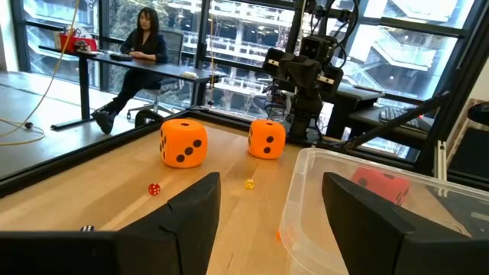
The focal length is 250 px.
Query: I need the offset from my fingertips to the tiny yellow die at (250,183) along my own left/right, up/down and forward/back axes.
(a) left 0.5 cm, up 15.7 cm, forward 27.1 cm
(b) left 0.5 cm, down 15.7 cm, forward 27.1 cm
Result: (b)
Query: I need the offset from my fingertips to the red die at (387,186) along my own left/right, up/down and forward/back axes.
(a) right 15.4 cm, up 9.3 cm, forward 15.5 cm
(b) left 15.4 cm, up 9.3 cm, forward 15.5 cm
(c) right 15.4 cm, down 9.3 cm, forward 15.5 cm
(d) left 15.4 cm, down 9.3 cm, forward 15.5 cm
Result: (c)
